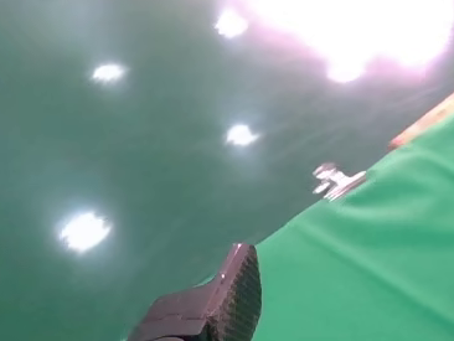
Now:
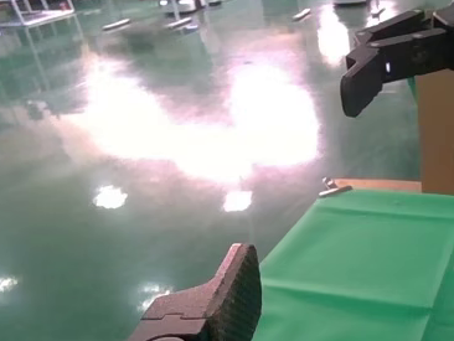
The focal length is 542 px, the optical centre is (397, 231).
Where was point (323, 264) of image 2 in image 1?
out of view
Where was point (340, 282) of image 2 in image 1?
out of view
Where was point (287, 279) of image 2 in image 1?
[444, 156]
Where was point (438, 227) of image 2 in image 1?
out of view
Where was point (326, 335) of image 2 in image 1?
out of view
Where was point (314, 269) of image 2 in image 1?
out of view
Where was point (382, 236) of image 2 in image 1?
out of view
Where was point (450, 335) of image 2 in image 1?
out of view
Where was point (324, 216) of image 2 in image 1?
out of view
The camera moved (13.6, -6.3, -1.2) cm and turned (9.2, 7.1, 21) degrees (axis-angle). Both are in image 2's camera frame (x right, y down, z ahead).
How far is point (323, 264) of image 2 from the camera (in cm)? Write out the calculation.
Match in image 1: out of view, so can't triangulate
Estimated depth ≈ 97.5 cm
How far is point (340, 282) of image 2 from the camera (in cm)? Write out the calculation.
Match in image 1: out of view, so can't triangulate
Estimated depth ≈ 93.2 cm
